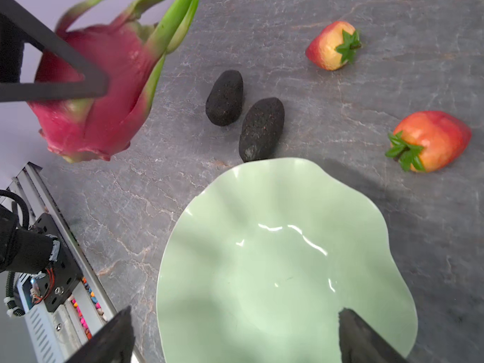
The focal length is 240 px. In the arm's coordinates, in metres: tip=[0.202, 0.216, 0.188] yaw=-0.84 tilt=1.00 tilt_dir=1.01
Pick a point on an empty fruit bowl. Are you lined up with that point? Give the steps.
Empty fruit bowl: at (278, 277)
Where the gripper would land if lowered vertically: (301, 320)
Error right in the picture ≈ -0.019 m
Error up in the picture ≈ 0.040 m
Picture right, in the arm's axes = (cos(yaw), sin(yaw)) = (cos(-0.84), sin(-0.84)) = (0.667, -0.745)
Picture up, in the arm's axes = (-sin(yaw), cos(yaw)) = (0.745, 0.667)
Move = error right · picture right + error up · picture up = -0.019 · (0.667, -0.745) + 0.040 · (0.745, 0.667) = (0.017, 0.041) m
New position = tip + move = (0.202, 0.216) + (0.017, 0.041) = (0.219, 0.257) m
Length of the move = √(0.017² + 0.041²) = 0.044 m
Lined up (within 0.02 m)? 0.044 ≥ 0.02, so no
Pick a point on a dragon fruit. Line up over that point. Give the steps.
Dragon fruit: at (120, 64)
Where the gripper would land if lowered vertically: (301, 320)
Error right in the picture ≈ -0.090 m
Error up in the picture ≈ 0.175 m
Picture right, in the arm's axes = (cos(yaw), sin(yaw)) = (cos(-0.84), sin(-0.84)) = (0.667, -0.745)
Picture up, in the arm's axes = (-sin(yaw), cos(yaw)) = (0.745, 0.667)
Move = error right · picture right + error up · picture up = -0.090 · (0.667, -0.745) + 0.175 · (0.745, 0.667) = (0.070, 0.184) m
New position = tip + move = (0.202, 0.216) + (0.070, 0.184) = (0.272, 0.400) m
Length of the move = √(0.070² + 0.184²) = 0.197 m
Lined up before the move (within 0.02 m)? 0.197 ≥ 0.02, so no
